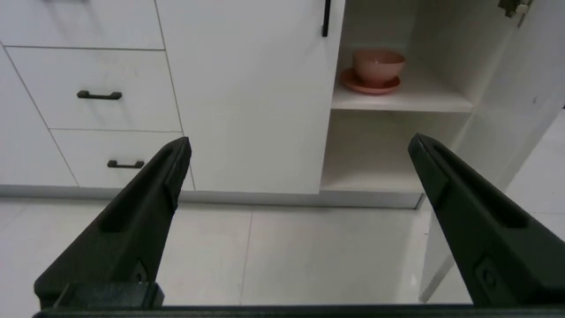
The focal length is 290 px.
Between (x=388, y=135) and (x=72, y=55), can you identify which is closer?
(x=72, y=55)

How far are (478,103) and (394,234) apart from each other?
44.6 centimetres

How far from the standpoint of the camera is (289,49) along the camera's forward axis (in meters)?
0.655

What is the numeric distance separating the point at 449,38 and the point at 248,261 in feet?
2.918

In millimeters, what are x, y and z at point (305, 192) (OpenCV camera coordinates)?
(70, 86, 904)

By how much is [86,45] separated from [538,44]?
97.4 cm

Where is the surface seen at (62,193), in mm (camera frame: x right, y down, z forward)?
(-767, 102, 1007)

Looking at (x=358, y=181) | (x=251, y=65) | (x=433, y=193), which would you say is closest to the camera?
(x=433, y=193)

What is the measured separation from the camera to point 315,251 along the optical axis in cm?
87.4

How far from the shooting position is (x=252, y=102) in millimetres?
730

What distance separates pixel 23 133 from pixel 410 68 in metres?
1.179

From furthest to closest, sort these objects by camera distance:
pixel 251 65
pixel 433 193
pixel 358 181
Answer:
1. pixel 358 181
2. pixel 251 65
3. pixel 433 193

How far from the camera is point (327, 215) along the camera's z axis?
3.176 ft

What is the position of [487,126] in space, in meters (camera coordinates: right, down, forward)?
(0.509, -0.094, 0.719)

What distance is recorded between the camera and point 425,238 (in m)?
0.919

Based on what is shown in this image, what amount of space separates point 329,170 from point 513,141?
0.492m

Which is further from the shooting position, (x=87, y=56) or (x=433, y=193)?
(x=87, y=56)

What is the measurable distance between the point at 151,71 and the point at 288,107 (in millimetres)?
340

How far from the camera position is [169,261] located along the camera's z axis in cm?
83.0

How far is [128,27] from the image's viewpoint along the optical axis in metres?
0.637

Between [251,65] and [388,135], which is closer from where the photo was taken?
[251,65]

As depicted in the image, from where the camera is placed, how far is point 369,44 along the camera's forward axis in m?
1.147

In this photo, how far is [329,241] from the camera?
2.949ft
